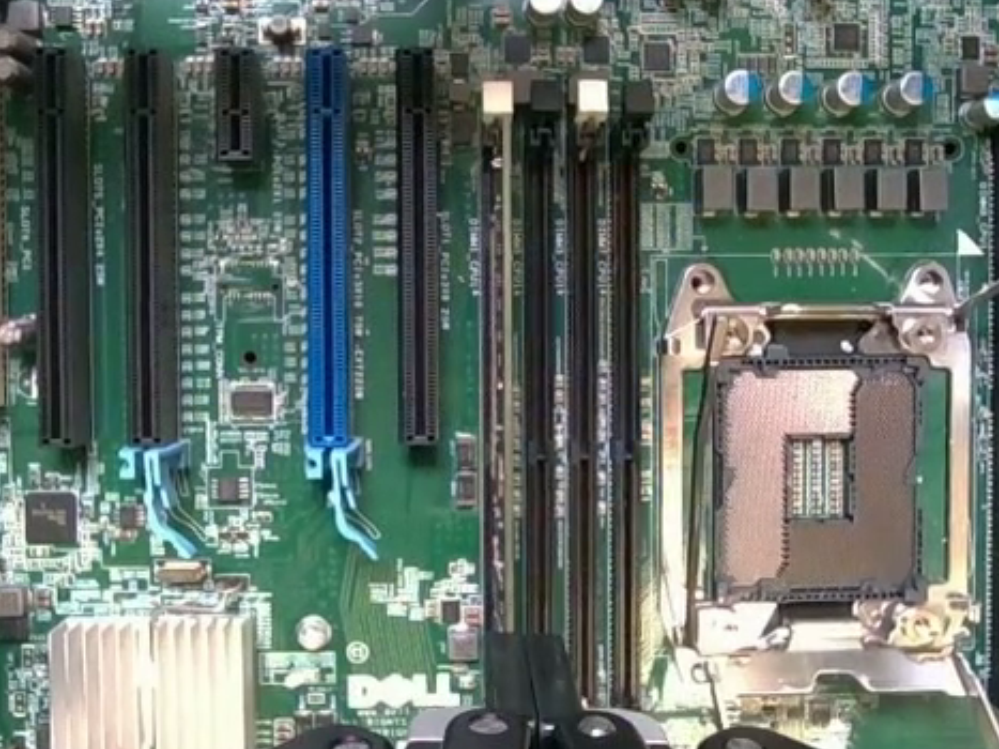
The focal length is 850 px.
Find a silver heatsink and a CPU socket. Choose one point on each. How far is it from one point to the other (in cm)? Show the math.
Silver heatsink: at (146, 709), depth ≈ 19.2 cm
CPU socket: at (820, 476), depth ≈ 20.2 cm
Offset in the image plane ≈ 16.7 cm
Depth offset = 20.2 - 19.2 = 1.0 cm
Straight-line distance = sqrt(offset in the image plane^2 + depth offset^2) = sqrt(16.7^2 + 1.0^2) = 16.7 cm
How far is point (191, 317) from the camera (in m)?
0.198
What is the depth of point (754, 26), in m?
0.201
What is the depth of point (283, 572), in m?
0.200
